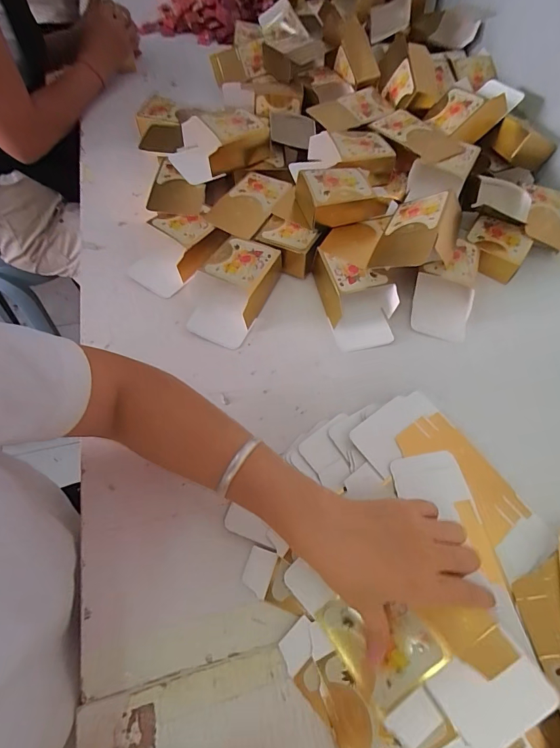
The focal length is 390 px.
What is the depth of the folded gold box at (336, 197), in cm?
50.9
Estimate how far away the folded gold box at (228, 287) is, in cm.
47.3
